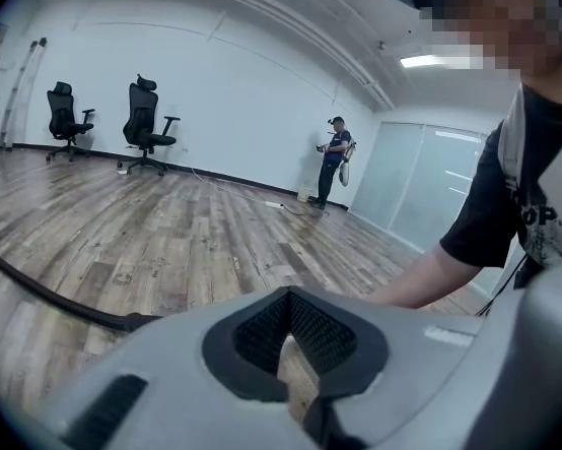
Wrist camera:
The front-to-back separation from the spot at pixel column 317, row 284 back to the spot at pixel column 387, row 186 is 2.06 meters.
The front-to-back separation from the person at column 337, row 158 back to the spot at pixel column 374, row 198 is 0.76 meters.
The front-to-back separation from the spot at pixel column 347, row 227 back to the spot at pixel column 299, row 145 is 0.56 meters.
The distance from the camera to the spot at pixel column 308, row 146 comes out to 2.73 meters.
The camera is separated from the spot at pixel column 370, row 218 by 3.11 meters.
